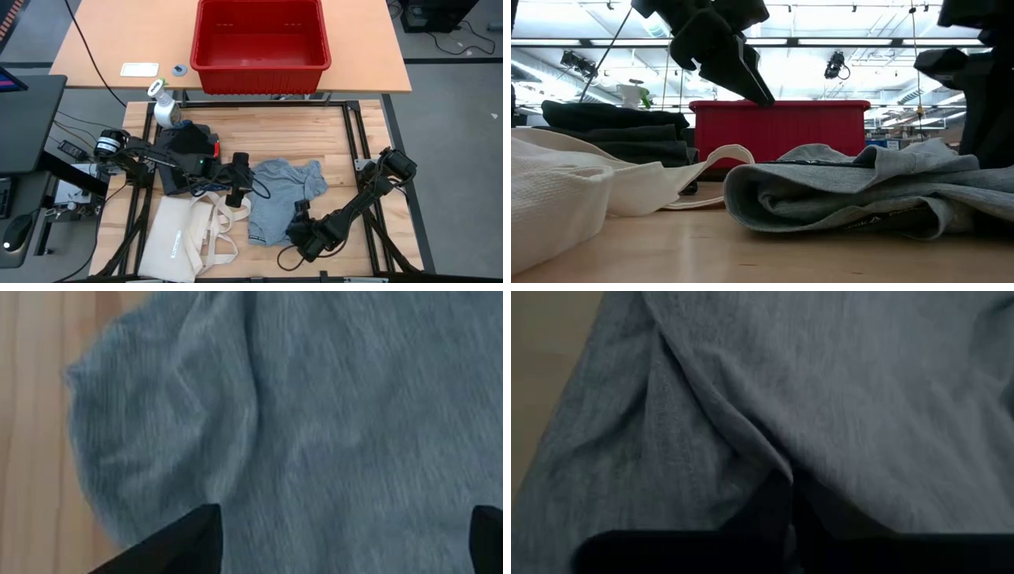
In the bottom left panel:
**Determine whether the cloth near (x=427, y=369) is positioned at a distance of less than 600 mm from the camera.**
Yes.

**Compare the depth of the spot at pixel (x=156, y=562) and the spot at pixel (x=160, y=344); which is closer to the camera? Use a full sentence.**
Of the spot at pixel (x=156, y=562) and the spot at pixel (x=160, y=344), the one in front from the camera's view is the spot at pixel (x=156, y=562).

**At what distance from the camera does the spot at pixel (x=282, y=406) appear? Use a full sentence.**
The image puts the spot at pixel (x=282, y=406) at a depth of 251 mm.

**Need the closer of the spot at pixel (x=427, y=543) and the spot at pixel (x=176, y=420) to the camera. Use a full sentence.**
From the camera's viewpoint, the closer of the spot at pixel (x=427, y=543) and the spot at pixel (x=176, y=420) is the spot at pixel (x=427, y=543).

**I'd like to know the distance between the spot at pixel (x=427, y=543) and the spot at pixel (x=282, y=406). Use a full sentence.**
A string stretched from the spot at pixel (x=427, y=543) to the spot at pixel (x=282, y=406) would measure 98 mm.

